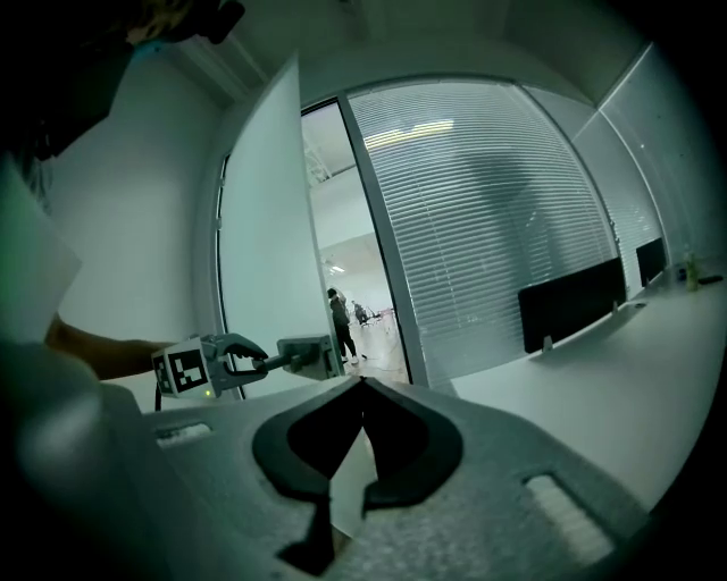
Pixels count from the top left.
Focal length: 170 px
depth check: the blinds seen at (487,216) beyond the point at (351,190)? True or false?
False.
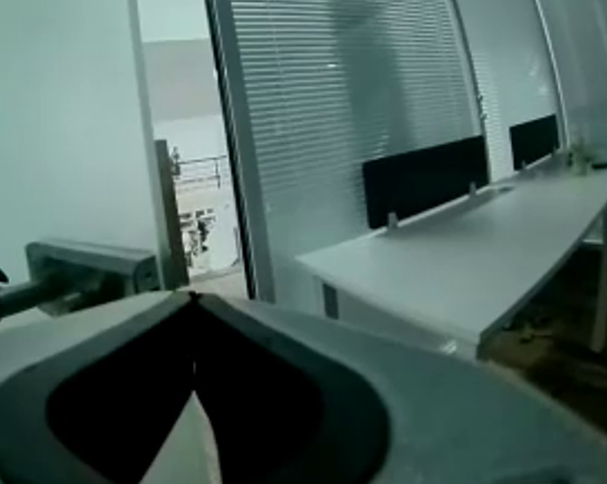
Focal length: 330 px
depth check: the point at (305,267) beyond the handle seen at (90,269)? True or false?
True.
